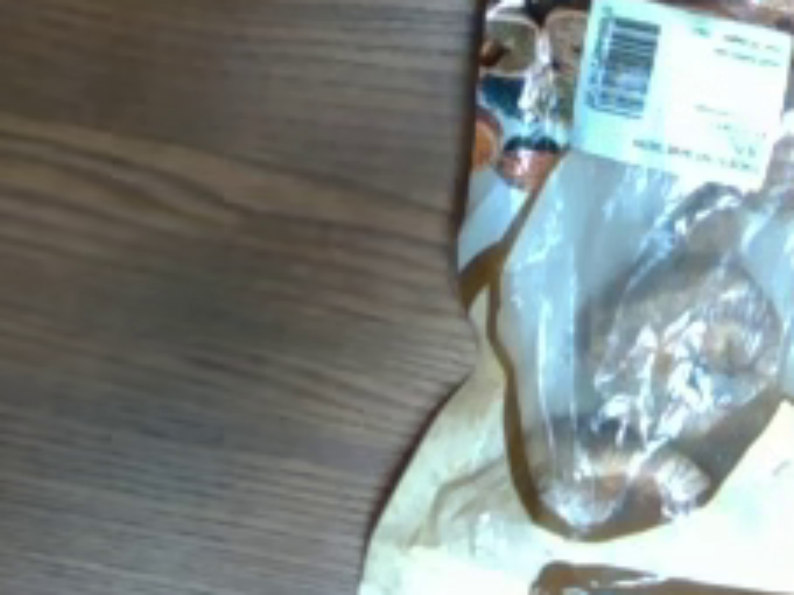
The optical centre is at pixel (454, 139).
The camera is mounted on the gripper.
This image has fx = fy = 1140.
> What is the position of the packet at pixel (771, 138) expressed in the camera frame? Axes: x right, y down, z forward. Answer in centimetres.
(7.7, -0.1, 27.7)
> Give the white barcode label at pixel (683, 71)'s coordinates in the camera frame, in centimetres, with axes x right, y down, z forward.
(5.5, -1.7, 27.5)
